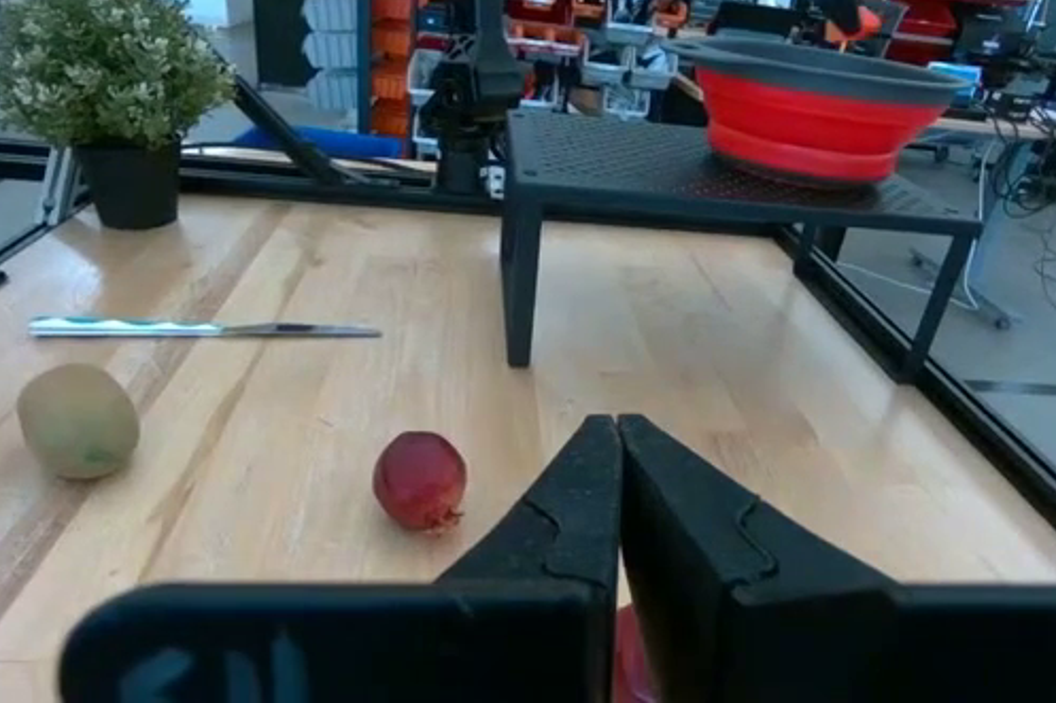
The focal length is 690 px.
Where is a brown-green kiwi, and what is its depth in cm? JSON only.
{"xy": [77, 413], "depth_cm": 33.4}
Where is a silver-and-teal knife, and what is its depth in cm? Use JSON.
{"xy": [47, 323], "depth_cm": 45.8}
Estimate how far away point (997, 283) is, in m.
3.087
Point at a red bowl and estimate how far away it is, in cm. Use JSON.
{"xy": [819, 111], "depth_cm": 44.0}
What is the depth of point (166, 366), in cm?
44.5
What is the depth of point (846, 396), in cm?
51.1
